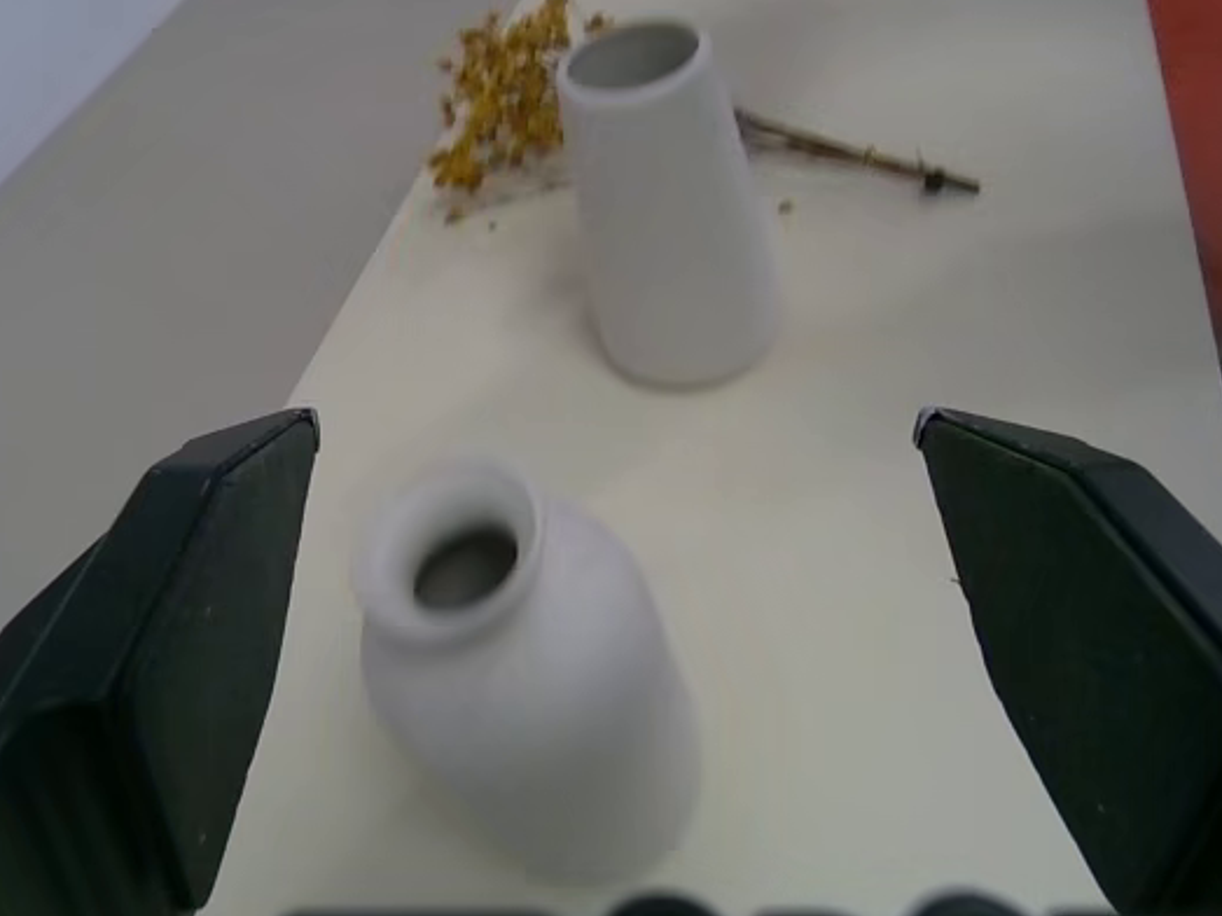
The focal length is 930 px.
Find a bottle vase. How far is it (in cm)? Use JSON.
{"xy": [515, 669], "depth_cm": 19.6}
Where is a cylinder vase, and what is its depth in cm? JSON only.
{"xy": [669, 202], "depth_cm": 32.7}
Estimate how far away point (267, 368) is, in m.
0.464
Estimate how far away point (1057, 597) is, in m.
0.077
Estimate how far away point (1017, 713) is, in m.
0.085
